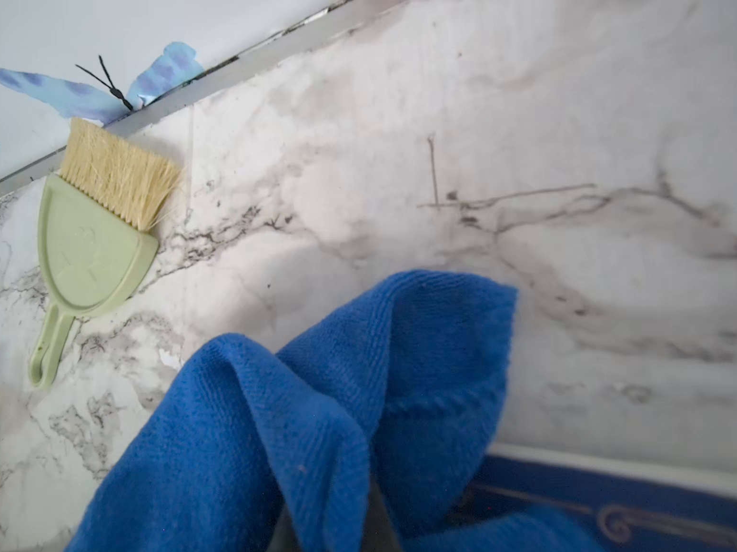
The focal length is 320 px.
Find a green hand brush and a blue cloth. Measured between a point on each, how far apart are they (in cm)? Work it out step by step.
Green hand brush: pixel (107, 195), depth ≈ 18.7 cm
Blue cloth: pixel (307, 441), depth ≈ 7.1 cm
Offset across the image ≈ 14.7 cm
Depth offset = 18.7 − 7.1 = 11.6 cm
Total distance = √(offset across the image² + depth offset²) = √(14.7² + 11.6²) = 18.7 cm
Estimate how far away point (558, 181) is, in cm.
9.7
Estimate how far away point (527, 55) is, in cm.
10.5
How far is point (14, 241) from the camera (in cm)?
25.7
